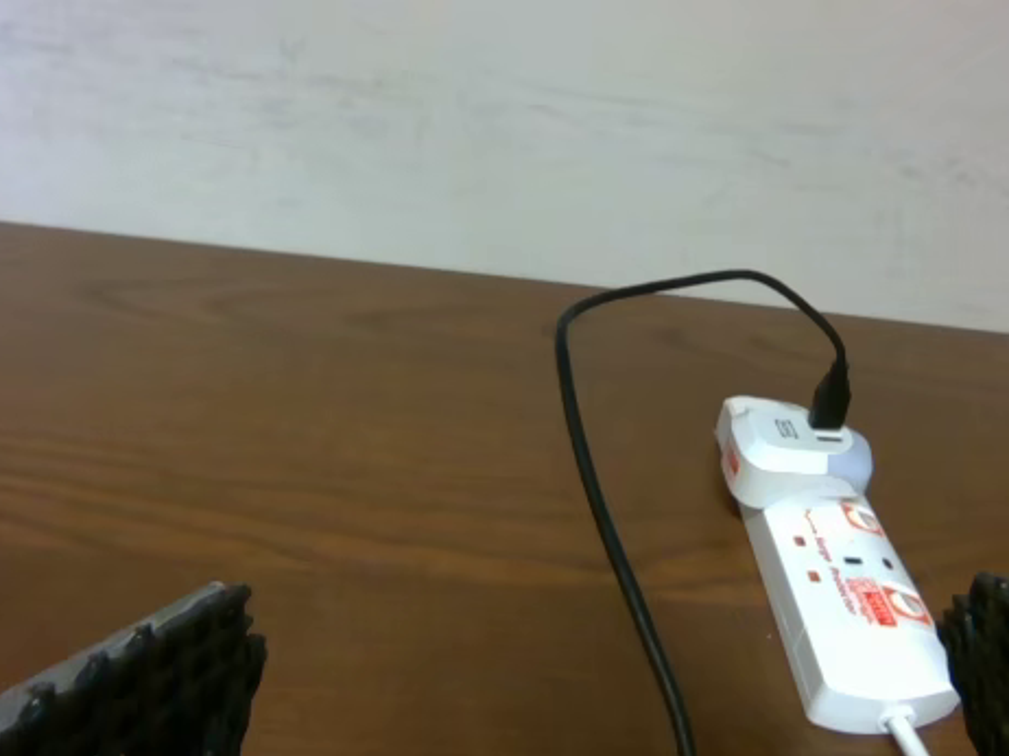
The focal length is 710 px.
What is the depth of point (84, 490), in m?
0.341
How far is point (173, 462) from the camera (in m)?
0.366
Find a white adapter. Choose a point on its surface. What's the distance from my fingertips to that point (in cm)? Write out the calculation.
Where the fingertips would meet: at (584, 649), depth ≈ 9.5 cm
White adapter: at (865, 654), depth ≈ 28.4 cm
Forward = object depth − fingertip depth = 28.4 − 9.5 = 18.9 cm
Right of the fingertips ≈ 11.3 cm
Down from the fingertips ≈ 7.2 cm
Straight-line distance = √(forward² + right² + down²) = √(18.9² + 11.3² + 7.2²) = 23.2 cm
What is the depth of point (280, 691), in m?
0.262
